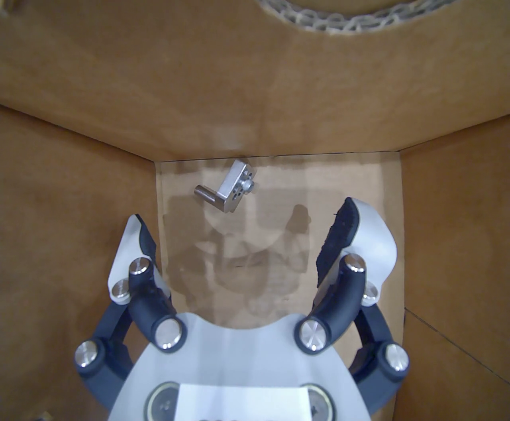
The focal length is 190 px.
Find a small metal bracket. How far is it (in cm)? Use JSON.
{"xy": [227, 188], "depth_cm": 14.2}
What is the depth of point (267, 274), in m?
0.17
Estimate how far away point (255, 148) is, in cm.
13.4
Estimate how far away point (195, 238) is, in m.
0.17
